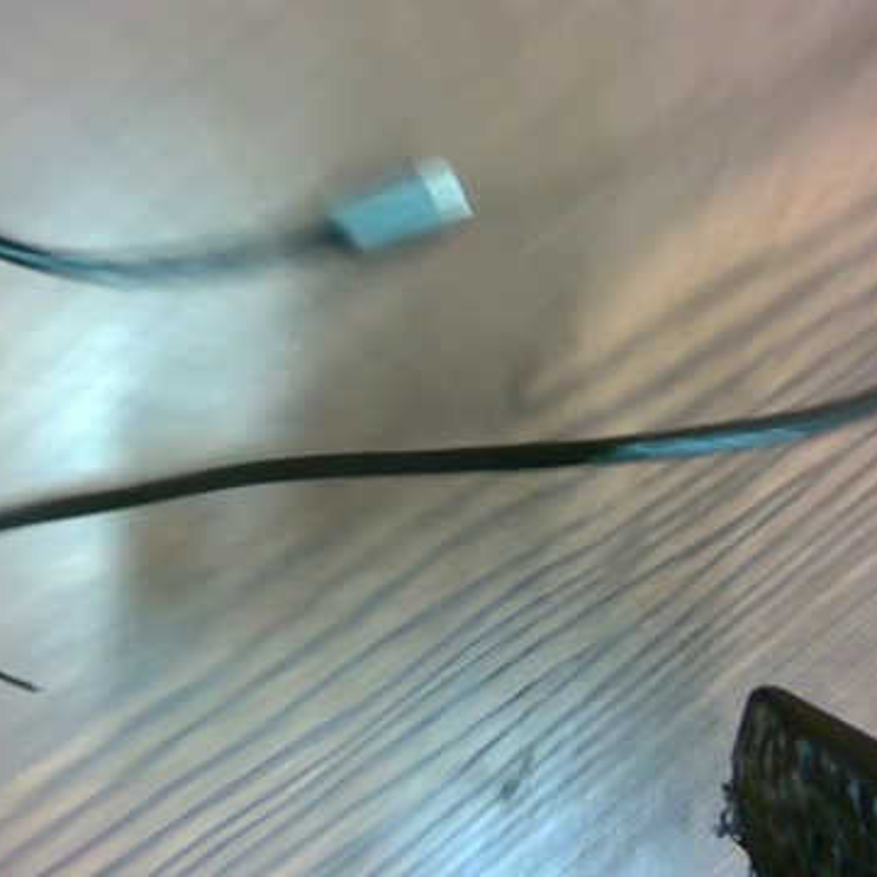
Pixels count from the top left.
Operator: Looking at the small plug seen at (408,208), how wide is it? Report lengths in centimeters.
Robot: 1.6 centimeters.
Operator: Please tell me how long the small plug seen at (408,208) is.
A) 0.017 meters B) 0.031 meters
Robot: B
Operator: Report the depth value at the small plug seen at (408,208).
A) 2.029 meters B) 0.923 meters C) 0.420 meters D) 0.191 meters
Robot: D
